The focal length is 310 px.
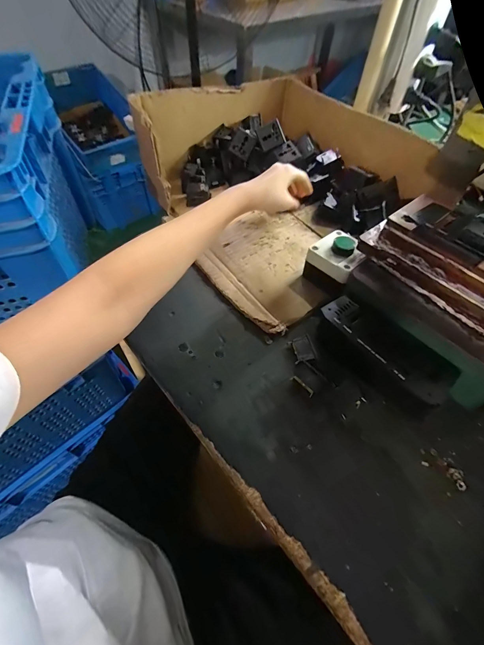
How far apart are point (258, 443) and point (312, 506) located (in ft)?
0.238

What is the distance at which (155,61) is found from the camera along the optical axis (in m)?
1.346

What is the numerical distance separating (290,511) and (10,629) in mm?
201

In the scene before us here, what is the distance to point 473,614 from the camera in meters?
0.233

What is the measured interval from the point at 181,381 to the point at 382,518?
0.232 meters

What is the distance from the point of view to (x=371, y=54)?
50.5 cm

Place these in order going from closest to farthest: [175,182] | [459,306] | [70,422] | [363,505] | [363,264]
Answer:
[363,505] < [459,306] < [363,264] < [175,182] < [70,422]

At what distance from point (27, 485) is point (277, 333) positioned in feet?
2.253

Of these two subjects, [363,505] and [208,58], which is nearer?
[363,505]

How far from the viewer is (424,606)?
240mm

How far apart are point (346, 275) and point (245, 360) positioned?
0.167 meters

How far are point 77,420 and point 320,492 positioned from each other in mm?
606

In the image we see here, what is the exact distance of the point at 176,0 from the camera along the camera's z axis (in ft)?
3.598

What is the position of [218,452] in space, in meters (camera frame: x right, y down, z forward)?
(-0.024, 0.128, 0.302)

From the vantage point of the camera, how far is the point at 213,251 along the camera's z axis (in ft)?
1.516

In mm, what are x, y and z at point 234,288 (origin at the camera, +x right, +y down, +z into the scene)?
(-10, -47, 425)

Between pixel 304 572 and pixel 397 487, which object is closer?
pixel 304 572

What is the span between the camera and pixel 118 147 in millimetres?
1289

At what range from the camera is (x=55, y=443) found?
68.0 centimetres

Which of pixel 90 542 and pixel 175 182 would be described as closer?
pixel 90 542

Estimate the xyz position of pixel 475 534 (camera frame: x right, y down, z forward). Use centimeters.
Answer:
(20.3, 18.4, 26.7)

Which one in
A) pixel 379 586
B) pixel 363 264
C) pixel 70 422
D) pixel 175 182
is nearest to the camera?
pixel 379 586

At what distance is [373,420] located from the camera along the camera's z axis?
1.057ft
